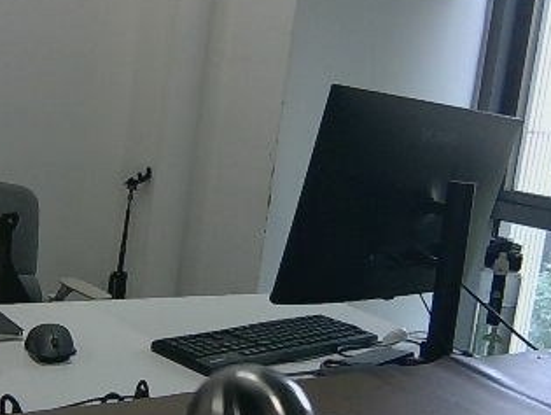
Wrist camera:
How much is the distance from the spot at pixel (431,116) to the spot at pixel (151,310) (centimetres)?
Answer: I get 64.9 cm.
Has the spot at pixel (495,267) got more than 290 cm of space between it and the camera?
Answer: No
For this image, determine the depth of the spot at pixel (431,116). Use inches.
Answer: 49.8 in from the camera.
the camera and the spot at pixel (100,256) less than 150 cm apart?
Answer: No
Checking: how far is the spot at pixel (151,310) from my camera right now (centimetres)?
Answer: The camera is 155.2 cm from the spot at pixel (151,310).
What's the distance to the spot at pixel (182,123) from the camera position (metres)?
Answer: The spot at pixel (182,123) sits about 2.724 m away.
